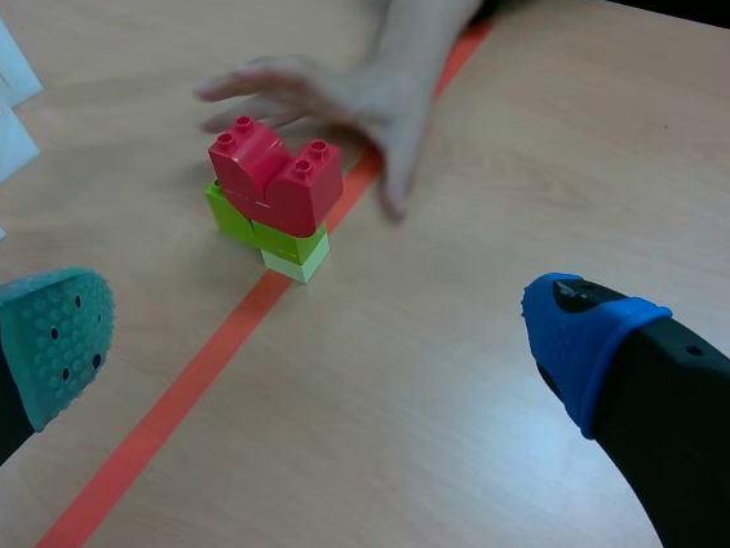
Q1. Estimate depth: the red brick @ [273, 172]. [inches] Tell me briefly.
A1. About 11 in.

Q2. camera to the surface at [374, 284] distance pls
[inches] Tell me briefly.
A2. Depth: 13 in.

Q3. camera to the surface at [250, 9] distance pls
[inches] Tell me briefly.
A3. Maybe 21 in.

